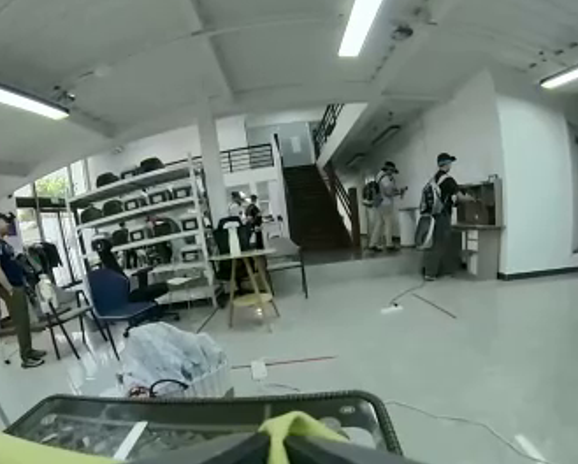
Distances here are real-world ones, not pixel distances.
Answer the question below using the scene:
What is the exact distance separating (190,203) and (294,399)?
328.5 centimetres

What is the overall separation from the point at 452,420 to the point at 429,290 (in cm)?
212.2

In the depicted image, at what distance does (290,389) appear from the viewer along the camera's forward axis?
1290 millimetres

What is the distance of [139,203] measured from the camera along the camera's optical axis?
3.293 m

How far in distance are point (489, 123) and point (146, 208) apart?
4.482 m

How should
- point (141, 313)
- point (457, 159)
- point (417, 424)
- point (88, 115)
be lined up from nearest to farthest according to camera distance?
point (417, 424) → point (141, 313) → point (88, 115) → point (457, 159)

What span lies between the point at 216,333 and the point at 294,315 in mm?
778

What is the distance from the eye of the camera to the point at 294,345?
1.848m

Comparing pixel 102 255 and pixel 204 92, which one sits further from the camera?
pixel 204 92

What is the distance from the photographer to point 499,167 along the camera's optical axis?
2955 mm

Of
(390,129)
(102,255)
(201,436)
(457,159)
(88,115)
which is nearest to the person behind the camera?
(201,436)

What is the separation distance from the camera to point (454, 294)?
256.3 centimetres

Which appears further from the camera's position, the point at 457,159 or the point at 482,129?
the point at 457,159

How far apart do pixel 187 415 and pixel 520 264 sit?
13.394 ft

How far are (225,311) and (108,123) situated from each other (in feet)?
10.465

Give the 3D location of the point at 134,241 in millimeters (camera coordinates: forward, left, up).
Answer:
(3270, 2043, -46)

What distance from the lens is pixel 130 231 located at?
10.963ft

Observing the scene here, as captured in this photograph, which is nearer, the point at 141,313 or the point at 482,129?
the point at 141,313

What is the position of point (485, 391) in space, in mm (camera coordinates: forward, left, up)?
(1003, -1030, -740)

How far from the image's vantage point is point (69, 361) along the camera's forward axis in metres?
1.895

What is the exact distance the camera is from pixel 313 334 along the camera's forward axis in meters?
2.011

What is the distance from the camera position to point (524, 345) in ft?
4.418

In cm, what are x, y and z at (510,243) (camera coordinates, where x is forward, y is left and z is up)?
(286.9, -279.8, 1.8)
